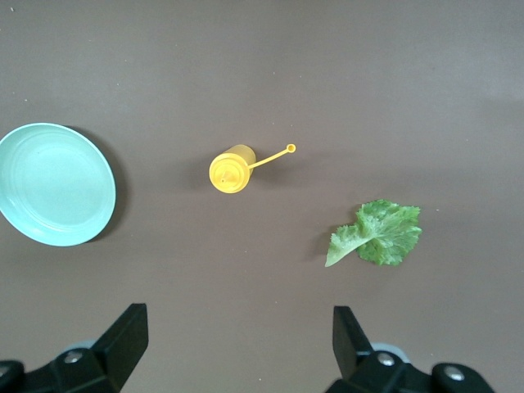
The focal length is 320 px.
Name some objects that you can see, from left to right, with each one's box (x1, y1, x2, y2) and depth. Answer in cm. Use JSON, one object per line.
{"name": "light turquoise plate", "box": [0, 123, 116, 246], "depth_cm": 51.3}
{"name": "yellow squeeze bottle", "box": [210, 144, 296, 193], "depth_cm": 35.7}
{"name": "green lettuce leaf", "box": [325, 200, 422, 267], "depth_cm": 50.8}

